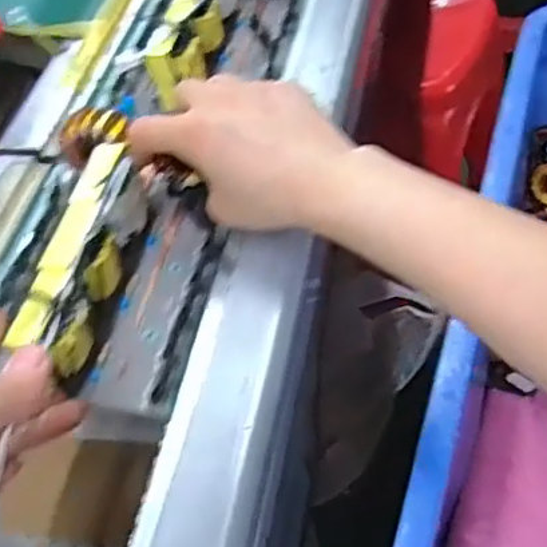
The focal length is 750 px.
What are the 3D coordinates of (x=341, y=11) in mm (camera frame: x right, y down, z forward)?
(52, -200, 569)

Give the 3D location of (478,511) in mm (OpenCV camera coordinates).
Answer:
(143, 166, 531)

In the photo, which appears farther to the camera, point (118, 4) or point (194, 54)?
point (118, 4)

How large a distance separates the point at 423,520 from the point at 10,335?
21.9 centimetres

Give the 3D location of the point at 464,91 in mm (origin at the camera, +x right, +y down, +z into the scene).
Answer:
(257, -244, 1010)

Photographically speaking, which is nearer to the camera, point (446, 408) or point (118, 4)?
point (446, 408)

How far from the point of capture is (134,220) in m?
0.43

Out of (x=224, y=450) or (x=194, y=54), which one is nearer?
(x=224, y=450)

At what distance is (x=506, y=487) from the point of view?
54.2cm

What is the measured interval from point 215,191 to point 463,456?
28.6 centimetres

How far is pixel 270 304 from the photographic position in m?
0.40

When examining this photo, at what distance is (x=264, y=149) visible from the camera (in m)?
0.37

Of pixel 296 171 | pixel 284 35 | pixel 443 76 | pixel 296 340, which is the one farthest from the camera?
pixel 443 76

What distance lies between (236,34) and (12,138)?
18.3cm

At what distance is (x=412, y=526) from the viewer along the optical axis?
37.3 centimetres

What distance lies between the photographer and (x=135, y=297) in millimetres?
420

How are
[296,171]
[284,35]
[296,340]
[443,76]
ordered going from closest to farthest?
[296,171] → [296,340] → [284,35] → [443,76]

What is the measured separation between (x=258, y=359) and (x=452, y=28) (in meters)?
0.84

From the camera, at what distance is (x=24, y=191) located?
0.47 metres

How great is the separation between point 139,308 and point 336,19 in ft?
0.93

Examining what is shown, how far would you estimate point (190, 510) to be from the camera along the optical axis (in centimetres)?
33.0

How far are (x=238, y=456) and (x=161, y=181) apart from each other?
198 mm

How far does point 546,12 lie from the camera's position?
25.09 inches
